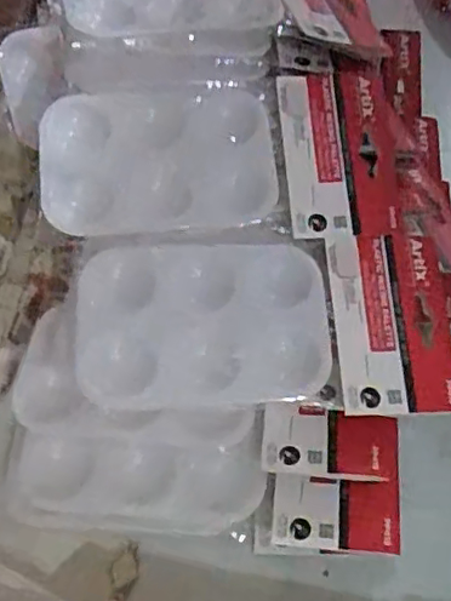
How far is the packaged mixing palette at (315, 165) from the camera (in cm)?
38.6
